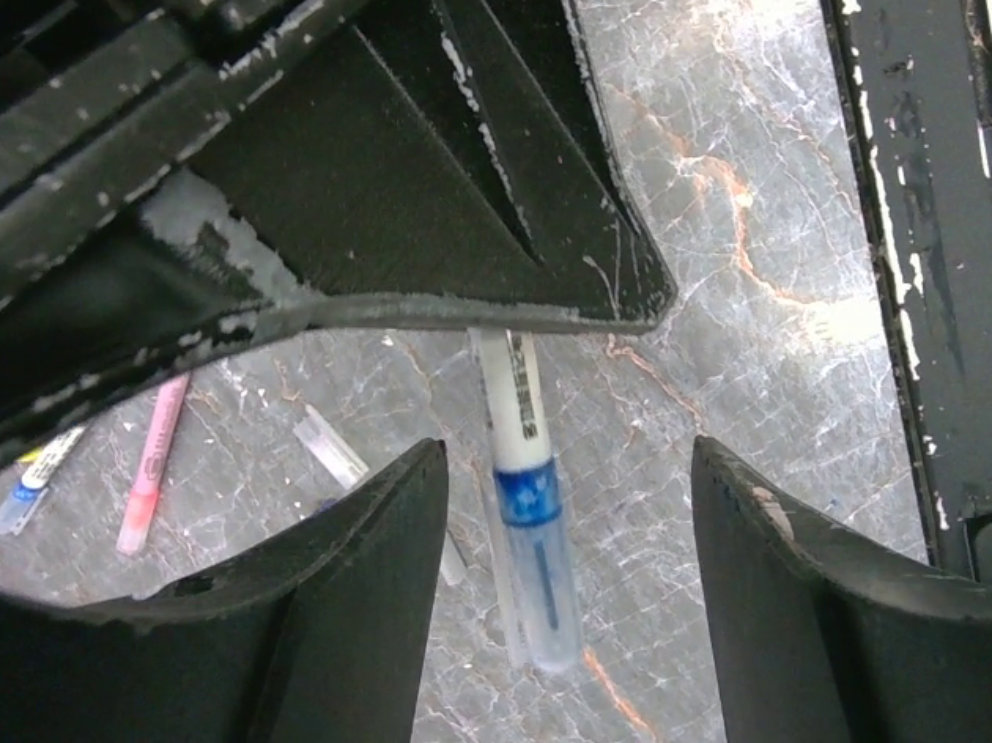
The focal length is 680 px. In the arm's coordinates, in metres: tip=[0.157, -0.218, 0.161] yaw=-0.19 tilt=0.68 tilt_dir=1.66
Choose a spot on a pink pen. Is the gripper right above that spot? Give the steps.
Pink pen: pixel (145, 487)
Going straight down, the gripper lands at: (566, 452)
Offset right in the picture ≈ -0.256 m
Offset up in the picture ≈ -0.089 m
Picture right, in the arm's axes = (cos(yaw), sin(yaw)) = (cos(-0.19), sin(-0.19)) = (0.982, -0.189)
Picture up, in the arm's axes = (-sin(yaw), cos(yaw)) = (0.189, 0.982)
Move = offset right × picture right + offset up × picture up = -0.256 × (0.982, -0.189) + (-0.089) × (0.189, 0.982) = (-0.268, -0.039) m
Target = tip + move = (0.157, -0.218) + (-0.268, -0.039) = (-0.111, -0.257) m
Distance to move = √((-0.268)² + (-0.039)²) = 0.271 m
Lined up (within 0.02 m)? 0.271 ≥ 0.02, so no
